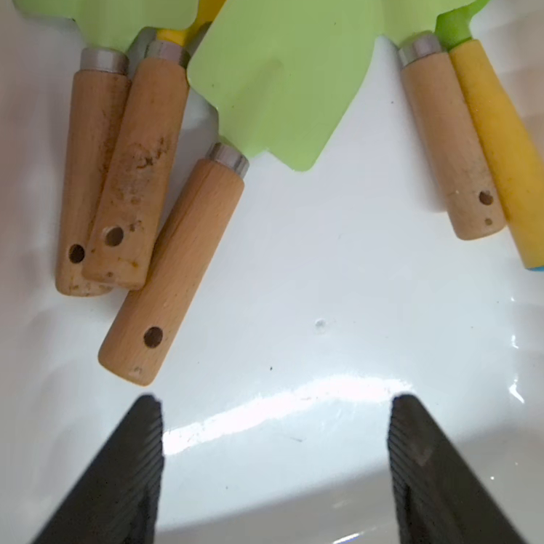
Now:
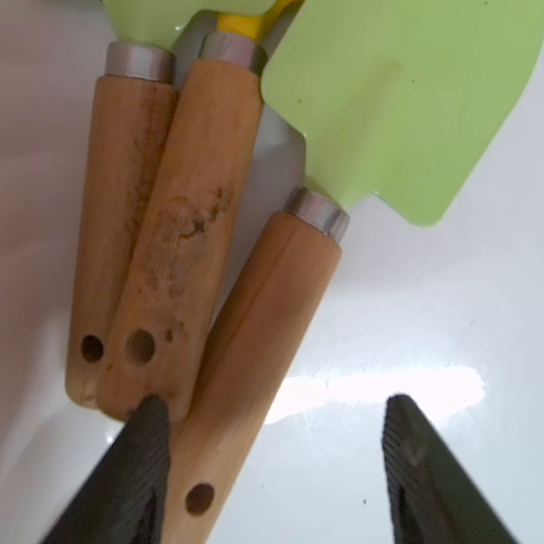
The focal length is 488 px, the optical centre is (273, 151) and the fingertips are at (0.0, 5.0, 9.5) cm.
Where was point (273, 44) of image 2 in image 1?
[194, 48]
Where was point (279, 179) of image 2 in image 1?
[201, 141]
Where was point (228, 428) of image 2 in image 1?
[170, 293]
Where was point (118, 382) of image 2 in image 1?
[99, 257]
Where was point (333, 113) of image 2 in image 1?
[236, 93]
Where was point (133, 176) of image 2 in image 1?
[102, 135]
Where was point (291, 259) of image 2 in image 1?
[210, 187]
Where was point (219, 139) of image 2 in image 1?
[160, 107]
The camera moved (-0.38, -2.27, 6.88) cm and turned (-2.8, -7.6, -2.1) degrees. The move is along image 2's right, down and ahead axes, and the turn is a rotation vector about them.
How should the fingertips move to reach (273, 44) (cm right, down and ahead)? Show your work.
Match in image 1: (194, 48)
Lens distortion: small, but non-square pixels can throw off triangulation
Estimated depth: about 13.2 cm
Right of the camera: about 0.0 cm
Down from the camera: about -2.7 cm
From the fingertips = (right, down, depth) - fingertips = (0.0, -2.7, 13.2) - (0.0, 5.0, 9.5) = (0.0, -7.7, 3.7) cm
Between the fingers? no
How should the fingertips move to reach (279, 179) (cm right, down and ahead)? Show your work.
Match in image 1: (201, 141)
Lens distortion: small
Corrected for the turn = (201, 141) rotated by (2.8, 7.6, 2.1) degrees = (267, 116)
Parallax in y = 116 - 179 = -63 px
Pixels from centre = 116 - 151 = -35 px
Depth = (focal length * move down - pixels from centre * move ahead) / parallax = (488 * (-2.27) - (-35) * 6.88) / (-63) = (-1107.76 - (-240.8)) / (-63) = -866.96 / (-63) = 13.8 cm
Right of the camera = (x - centre x) * depth / focal length = (279 - 273) * 13.8 / 488 = 0.2 cm
Down from the camera = (y - centre y) * depth / focal length = (179 - 151) * 13.8 / 488 = 0.8 cm
From the fingertips = (right, down, depth) - fingertips = (0.2, 0.8, 13.8) - (0.0, 5.0, 9.5) = (0.2, -4.2, 4.3) cm
Between the fingers? no
